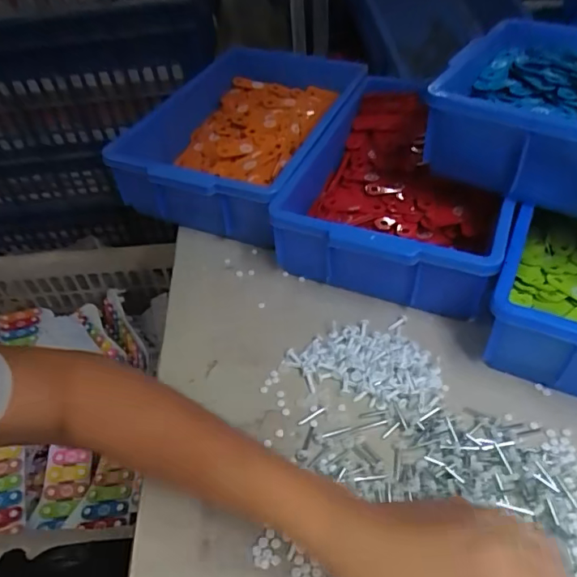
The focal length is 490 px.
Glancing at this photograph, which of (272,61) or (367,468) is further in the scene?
(272,61)

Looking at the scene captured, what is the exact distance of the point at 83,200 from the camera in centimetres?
117.8

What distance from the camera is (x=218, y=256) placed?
61.6 centimetres

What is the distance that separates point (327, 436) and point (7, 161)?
1.01 metres

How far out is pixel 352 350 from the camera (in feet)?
1.66

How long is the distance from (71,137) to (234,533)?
3.075ft

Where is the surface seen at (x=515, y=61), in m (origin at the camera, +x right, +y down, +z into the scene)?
(0.266, -0.267, 0.581)

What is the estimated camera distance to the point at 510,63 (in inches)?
23.08

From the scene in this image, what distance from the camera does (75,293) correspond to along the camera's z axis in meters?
1.13

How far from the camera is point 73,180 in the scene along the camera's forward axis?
113.6 centimetres

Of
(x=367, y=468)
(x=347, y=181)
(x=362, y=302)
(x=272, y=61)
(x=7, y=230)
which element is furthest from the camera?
(x=7, y=230)

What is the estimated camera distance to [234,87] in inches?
31.67

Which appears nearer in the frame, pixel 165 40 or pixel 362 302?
pixel 362 302

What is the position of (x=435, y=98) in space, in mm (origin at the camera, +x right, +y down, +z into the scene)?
(142, -184, 477)

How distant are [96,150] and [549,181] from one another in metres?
0.91

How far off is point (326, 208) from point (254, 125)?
196 mm

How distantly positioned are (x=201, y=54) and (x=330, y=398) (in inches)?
28.07

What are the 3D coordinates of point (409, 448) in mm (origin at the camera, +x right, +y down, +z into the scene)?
(107, 141, 436)

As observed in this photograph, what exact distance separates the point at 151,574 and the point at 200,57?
0.83m

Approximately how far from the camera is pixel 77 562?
46.1 centimetres

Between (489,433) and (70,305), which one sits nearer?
(489,433)

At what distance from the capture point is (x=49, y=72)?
3.115 ft

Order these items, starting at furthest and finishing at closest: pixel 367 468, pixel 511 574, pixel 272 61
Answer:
pixel 272 61, pixel 367 468, pixel 511 574
